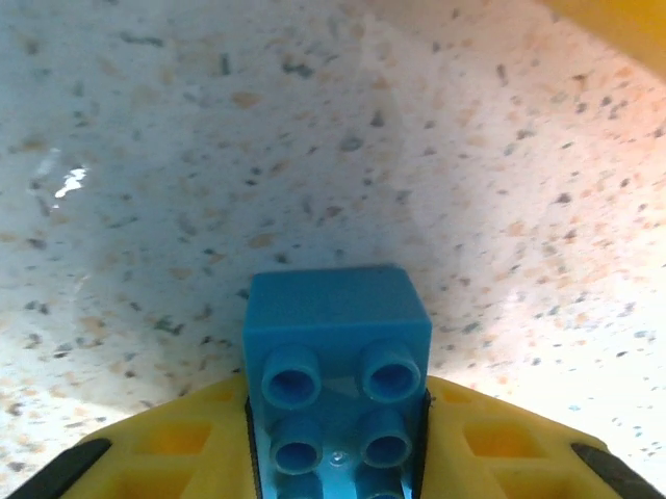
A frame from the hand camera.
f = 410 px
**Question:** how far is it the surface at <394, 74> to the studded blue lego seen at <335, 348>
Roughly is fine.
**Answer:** 2 inches.

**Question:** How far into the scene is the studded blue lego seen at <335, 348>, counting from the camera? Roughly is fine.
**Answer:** 3 inches.

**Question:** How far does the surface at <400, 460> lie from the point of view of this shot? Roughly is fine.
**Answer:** 3 inches.

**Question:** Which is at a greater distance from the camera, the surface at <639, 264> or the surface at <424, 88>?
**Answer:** The surface at <639, 264>.

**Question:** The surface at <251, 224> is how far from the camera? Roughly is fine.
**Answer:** 3 inches.

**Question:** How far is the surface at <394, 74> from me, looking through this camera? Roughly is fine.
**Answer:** 3 inches.

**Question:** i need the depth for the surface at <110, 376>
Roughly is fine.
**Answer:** 3 inches.

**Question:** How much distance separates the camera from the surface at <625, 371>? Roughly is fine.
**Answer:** 4 inches.

